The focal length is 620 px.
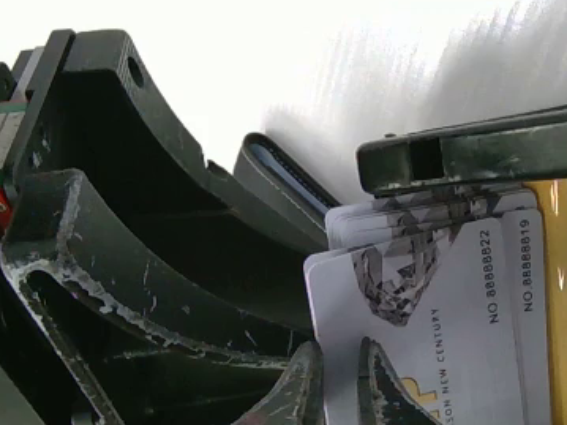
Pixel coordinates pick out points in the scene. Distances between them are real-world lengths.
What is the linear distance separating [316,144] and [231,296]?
0.262ft

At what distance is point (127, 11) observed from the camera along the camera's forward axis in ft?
1.063

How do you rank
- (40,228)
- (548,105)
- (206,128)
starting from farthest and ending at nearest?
(206,128), (548,105), (40,228)

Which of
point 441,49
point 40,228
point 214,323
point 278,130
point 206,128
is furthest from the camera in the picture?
point 206,128

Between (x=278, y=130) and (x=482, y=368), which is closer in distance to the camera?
(x=482, y=368)

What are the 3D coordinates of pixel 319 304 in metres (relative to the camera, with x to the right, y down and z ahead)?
(0.008, 0.021, 0.140)

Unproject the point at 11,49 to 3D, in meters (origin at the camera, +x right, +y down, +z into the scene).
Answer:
(-0.179, -0.107, 0.446)

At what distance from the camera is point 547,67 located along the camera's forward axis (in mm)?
165

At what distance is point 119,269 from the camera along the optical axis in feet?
0.392

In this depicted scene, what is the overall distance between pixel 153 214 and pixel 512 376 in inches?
4.18

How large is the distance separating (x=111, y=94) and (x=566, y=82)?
0.115 meters

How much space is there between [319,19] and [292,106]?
0.035m

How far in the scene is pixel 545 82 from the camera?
0.166 meters

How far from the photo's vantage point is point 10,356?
126mm

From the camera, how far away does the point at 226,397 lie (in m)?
0.160

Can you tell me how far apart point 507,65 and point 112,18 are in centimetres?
22.7

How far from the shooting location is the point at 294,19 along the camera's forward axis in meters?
0.236

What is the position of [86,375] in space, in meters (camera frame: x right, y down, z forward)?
(-0.039, 0.033, 0.126)

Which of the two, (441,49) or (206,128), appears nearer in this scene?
(441,49)

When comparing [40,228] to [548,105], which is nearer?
[40,228]

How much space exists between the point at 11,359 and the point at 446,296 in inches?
3.86

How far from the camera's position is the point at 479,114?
0.184 metres

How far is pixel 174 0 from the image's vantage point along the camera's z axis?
0.291 meters
